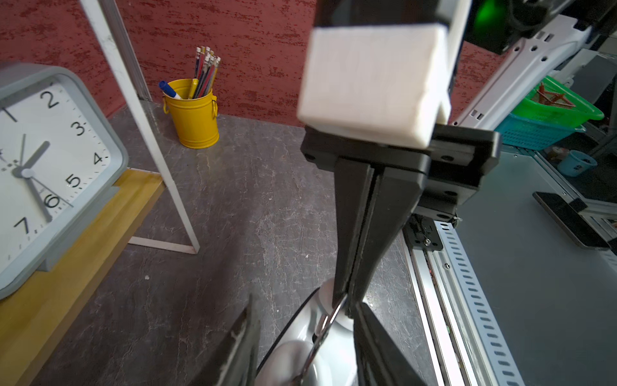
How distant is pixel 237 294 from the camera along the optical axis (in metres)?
0.329

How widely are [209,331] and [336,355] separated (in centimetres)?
24.8

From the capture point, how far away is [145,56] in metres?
0.608

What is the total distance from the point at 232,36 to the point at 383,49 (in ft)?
2.149

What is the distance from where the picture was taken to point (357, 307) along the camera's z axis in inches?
3.54

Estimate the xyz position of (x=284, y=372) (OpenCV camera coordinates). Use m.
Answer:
(-0.011, 0.083, 0.105)

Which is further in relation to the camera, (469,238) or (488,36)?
(469,238)

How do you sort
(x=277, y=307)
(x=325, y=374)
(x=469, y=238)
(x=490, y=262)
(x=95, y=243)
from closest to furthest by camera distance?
(x=325, y=374) → (x=95, y=243) → (x=277, y=307) → (x=490, y=262) → (x=469, y=238)

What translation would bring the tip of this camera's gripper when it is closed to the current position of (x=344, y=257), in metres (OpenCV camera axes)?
(0.021, -0.016, 0.024)

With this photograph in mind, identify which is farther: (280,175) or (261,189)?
(280,175)

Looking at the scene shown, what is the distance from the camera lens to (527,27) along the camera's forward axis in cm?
14.0

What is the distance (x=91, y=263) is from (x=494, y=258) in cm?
61.9

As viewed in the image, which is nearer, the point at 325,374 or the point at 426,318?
the point at 325,374

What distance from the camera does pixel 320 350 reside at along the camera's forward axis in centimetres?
11.8

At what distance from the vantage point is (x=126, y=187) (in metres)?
0.230

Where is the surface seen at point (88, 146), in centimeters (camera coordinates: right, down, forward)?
(-20.2, -3.9, 20.0)

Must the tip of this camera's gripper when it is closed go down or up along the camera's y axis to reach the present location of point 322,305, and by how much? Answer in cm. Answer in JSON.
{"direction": "down", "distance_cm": 1.9}

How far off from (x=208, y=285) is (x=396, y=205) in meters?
0.321

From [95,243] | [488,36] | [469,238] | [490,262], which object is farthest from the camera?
[469,238]

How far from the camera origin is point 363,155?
0.381ft

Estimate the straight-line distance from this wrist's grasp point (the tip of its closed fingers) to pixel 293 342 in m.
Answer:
0.038

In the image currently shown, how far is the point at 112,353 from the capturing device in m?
0.265

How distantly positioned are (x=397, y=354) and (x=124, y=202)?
0.864 feet

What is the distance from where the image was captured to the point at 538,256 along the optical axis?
454 mm

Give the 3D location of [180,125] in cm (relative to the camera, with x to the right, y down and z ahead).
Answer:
(-28.1, -13.7, 48.5)

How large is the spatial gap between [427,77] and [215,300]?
361 millimetres

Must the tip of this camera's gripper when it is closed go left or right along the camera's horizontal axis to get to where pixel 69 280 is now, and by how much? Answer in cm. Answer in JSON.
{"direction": "left", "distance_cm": 18.5}
